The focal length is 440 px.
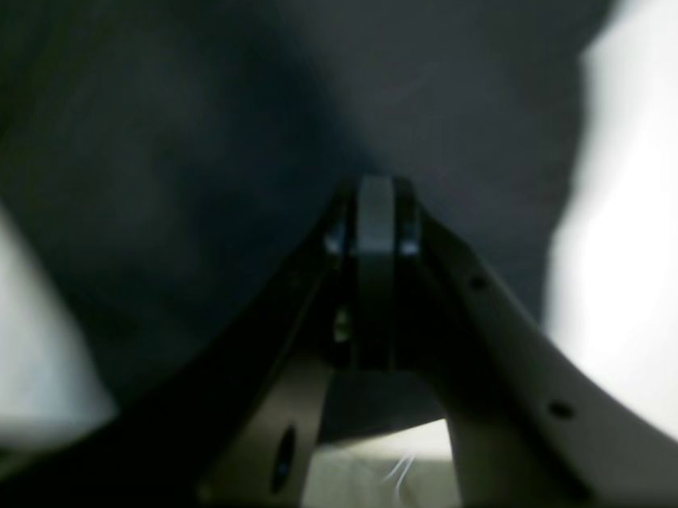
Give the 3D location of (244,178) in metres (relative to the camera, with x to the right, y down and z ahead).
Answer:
(-0.031, -0.026, 0.153)

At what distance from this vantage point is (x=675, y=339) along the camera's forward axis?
0.503 feet

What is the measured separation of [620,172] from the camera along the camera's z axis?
0.146m

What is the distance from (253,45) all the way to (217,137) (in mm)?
32

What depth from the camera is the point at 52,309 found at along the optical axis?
17.0cm

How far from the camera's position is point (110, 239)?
162 millimetres

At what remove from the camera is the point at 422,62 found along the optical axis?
0.139 m

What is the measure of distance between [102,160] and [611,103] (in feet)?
0.572

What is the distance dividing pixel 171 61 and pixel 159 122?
0.066ft

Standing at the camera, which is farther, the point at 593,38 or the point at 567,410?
the point at 593,38

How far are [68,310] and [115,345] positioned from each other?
2.1 cm

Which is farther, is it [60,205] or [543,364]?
[60,205]

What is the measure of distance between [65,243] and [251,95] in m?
0.084

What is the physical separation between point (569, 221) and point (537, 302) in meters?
0.030

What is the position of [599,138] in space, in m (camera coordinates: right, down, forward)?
(0.089, -0.039, 0.143)

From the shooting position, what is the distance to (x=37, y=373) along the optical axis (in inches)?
6.88

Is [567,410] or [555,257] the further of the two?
[555,257]

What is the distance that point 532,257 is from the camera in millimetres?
146

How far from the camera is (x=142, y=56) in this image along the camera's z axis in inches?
5.93

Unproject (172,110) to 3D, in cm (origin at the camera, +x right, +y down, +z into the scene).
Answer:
(-5.5, -4.8, 15.3)

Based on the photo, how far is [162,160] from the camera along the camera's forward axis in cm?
15.6
